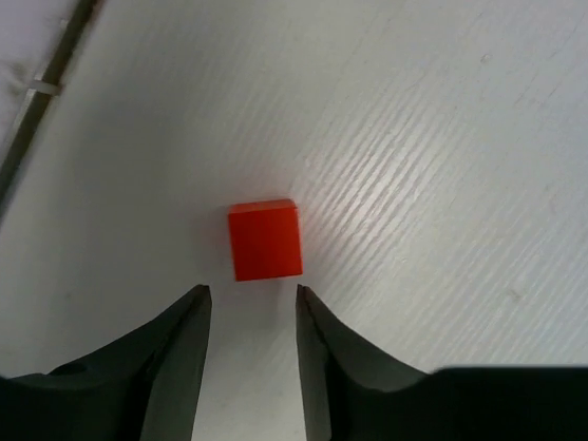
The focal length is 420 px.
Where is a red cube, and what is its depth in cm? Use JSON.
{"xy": [263, 228], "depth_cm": 14.6}
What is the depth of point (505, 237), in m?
0.174
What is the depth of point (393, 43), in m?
0.156
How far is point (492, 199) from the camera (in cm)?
17.0
